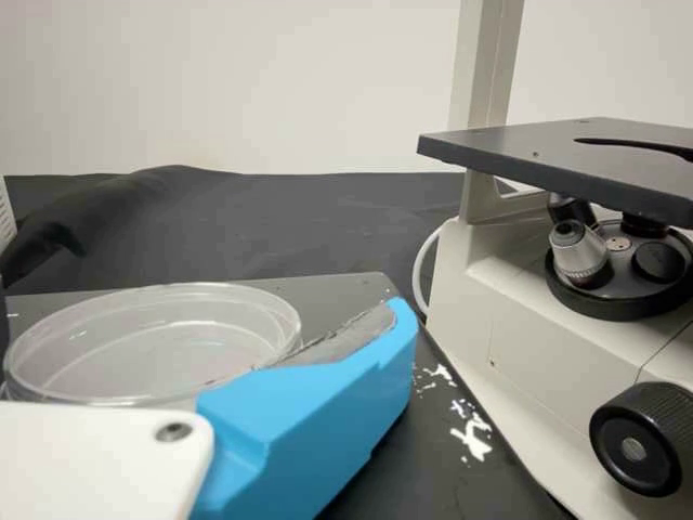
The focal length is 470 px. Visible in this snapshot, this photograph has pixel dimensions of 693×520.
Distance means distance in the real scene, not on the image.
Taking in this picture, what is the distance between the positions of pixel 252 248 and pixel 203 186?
211 mm

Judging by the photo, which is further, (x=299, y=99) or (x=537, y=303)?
(x=299, y=99)

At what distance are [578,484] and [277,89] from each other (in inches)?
32.24

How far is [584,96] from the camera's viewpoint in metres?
0.844

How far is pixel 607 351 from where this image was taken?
242 mm

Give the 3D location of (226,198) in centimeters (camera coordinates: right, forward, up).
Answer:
(-16.0, 62.1, 8.0)

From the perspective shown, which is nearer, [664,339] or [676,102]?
[664,339]

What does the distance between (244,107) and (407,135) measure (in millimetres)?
322

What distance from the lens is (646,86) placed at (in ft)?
2.723

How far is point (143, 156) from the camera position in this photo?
930 mm

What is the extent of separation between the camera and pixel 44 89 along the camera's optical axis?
0.893 metres

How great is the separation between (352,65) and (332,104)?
3.07 inches

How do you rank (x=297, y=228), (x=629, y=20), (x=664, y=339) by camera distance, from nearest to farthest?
(x=664, y=339), (x=297, y=228), (x=629, y=20)

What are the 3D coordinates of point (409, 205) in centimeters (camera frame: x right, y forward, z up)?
(7.8, 59.3, 6.9)

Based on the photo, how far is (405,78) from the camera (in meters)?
0.890

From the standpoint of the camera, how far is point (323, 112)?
915 millimetres

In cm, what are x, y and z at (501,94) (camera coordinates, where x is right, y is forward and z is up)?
(11.0, 33.9, 11.8)

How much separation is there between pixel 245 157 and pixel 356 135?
0.223 meters

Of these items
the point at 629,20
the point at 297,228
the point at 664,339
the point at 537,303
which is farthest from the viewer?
the point at 629,20

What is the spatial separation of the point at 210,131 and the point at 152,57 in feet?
0.518

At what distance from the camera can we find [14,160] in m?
0.938

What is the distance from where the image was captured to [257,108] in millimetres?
912

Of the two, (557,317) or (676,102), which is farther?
(676,102)
